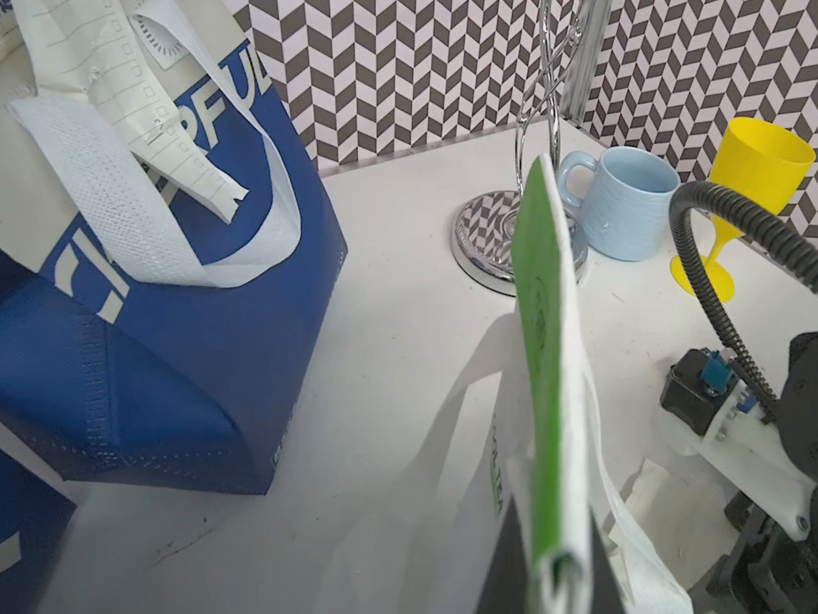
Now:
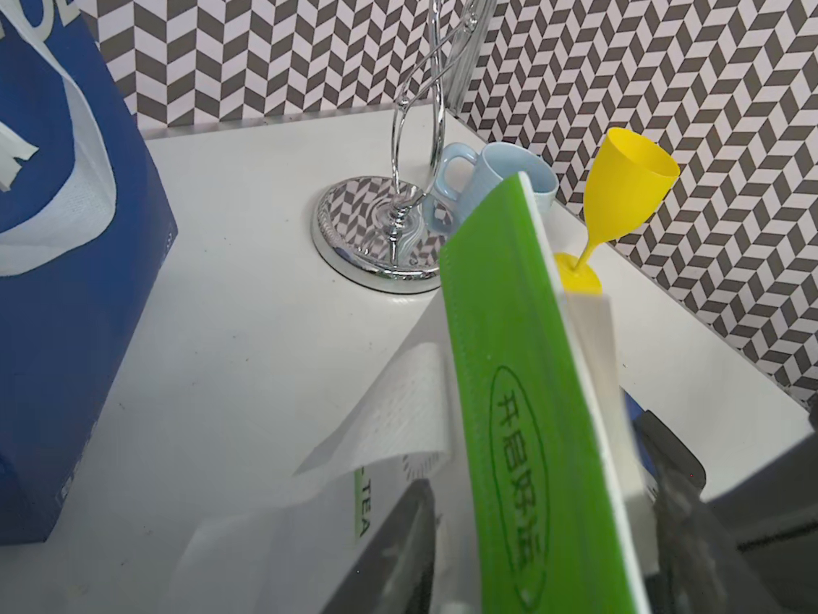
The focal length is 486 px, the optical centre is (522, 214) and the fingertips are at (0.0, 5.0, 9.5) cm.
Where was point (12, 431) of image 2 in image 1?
[242, 405]
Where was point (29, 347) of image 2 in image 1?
[249, 341]
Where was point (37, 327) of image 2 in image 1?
[253, 327]
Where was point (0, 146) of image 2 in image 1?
[225, 191]
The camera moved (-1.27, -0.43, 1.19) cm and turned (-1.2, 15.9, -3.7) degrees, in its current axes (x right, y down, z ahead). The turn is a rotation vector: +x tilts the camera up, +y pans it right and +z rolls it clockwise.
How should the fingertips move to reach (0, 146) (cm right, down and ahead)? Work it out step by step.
Same point in image 1: (225, 191)
Lens distortion: small
With the camera's turn undone = (225, 191) rotated by (1.2, -15.9, 3.7) degrees = (-3, 144)
Parallax in x = -3 - 0 = -3 px, too small to triangulate
Depth by eye ~ 19.5 cm
Right of the camera ~ -21.1 cm
Down from the camera ~ -2.6 cm
From the fingertips = (right, down, depth) - fingertips = (-21.1, -2.6, 19.5) - (0.0, 5.0, 9.5) = (-21.1, -7.6, 10.0) cm
Would closing now pinch that exact spot? no
